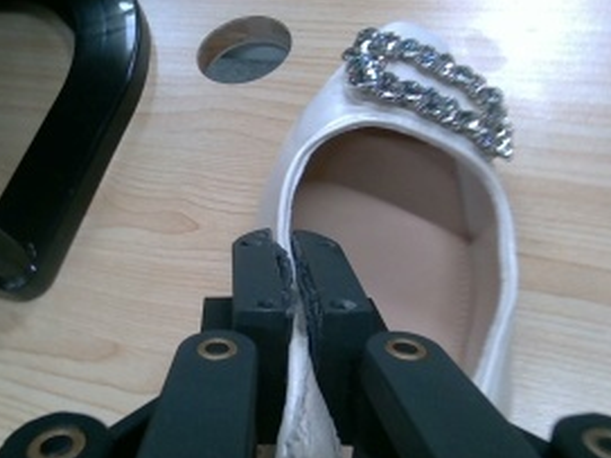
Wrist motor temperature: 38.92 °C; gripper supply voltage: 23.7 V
[request] Report the depth value at the rhinestone buckle at (429, 82). Report lengths in mm. Roughly is fine.
[reply] 155
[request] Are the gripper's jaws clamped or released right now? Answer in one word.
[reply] Clamped
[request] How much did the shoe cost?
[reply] The photo can't tell me what the shoe cost.
[request] whether pixel (43, 229) is farther from the viewer than pixel (93, 12)
[reply] nope
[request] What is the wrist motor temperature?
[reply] The wrist motor temperature is 38.92 °C.
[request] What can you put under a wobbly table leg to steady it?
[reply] A folded piece of card
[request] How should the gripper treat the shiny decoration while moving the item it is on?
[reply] Avoid pulling or scraping it
